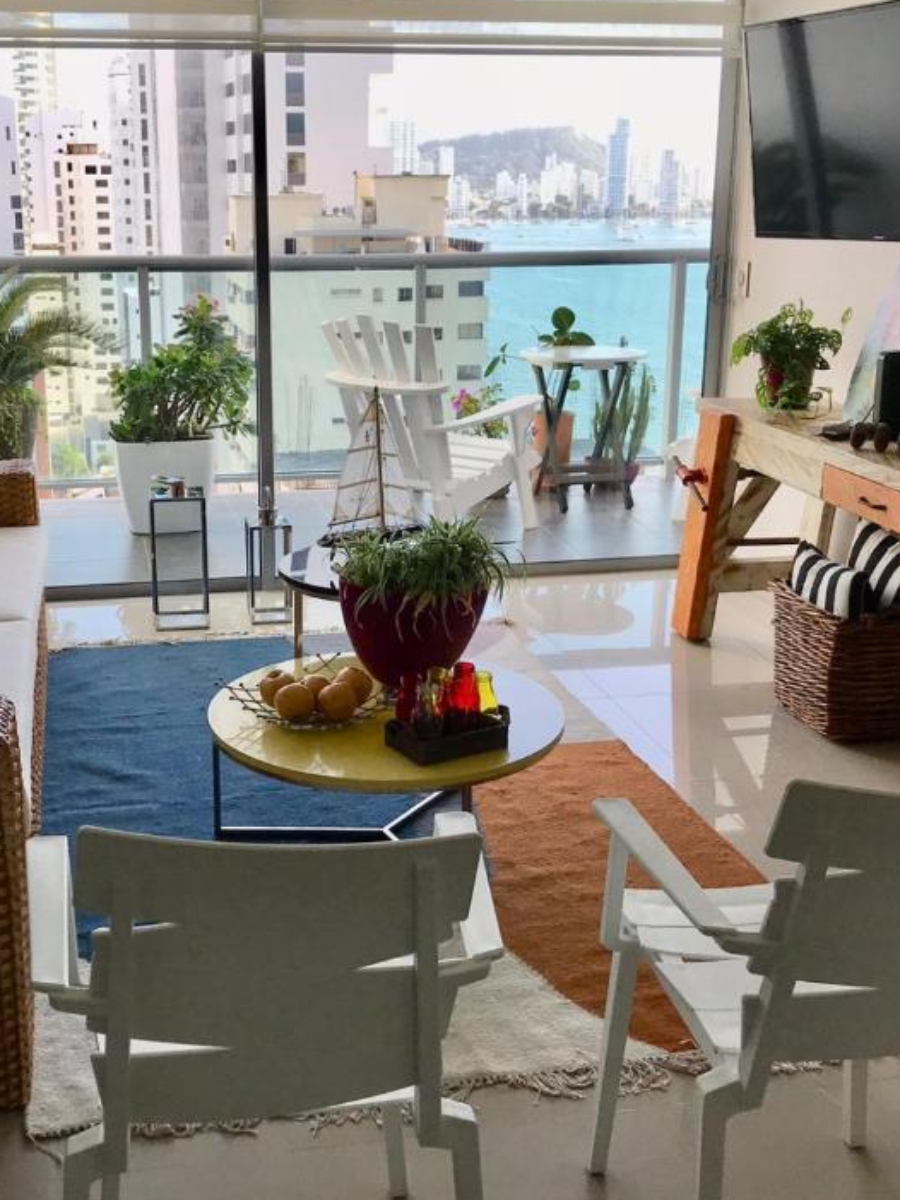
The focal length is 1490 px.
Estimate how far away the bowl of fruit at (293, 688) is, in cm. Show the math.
Edge pixels: (232, 699), (374, 679)
Physical span ≈ 27.3 cm
Apparent span = √((374 - 232)² + (699 - 679)²) = 143 px
Depth = focal length · physical span / apparent span = 1490 · 27.3 / 143 = 284.5 cm
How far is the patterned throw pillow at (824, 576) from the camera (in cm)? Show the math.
Edge pixels: (792, 562), (867, 606)
Physical span ≈ 22.7 cm
Apparent span = √((867 - 792)² + (606 - 562)²) = 87 px
Depth = focal length · physical span / apparent span = 1490 · 22.7 / 87 = 388.8 cm
